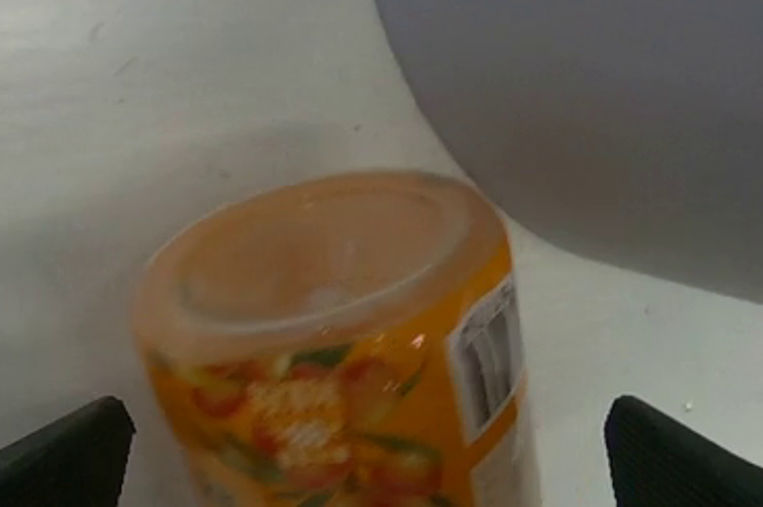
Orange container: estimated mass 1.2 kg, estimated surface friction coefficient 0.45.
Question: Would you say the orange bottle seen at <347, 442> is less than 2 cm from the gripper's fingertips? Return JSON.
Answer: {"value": false}

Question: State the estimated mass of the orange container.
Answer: 1.2 kg

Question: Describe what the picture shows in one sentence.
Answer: An orange container with a fruit-patterned label and a barcode sits on a pale surface between two dark gripper fingers, with a smooth grey rounded shape at the upper right.

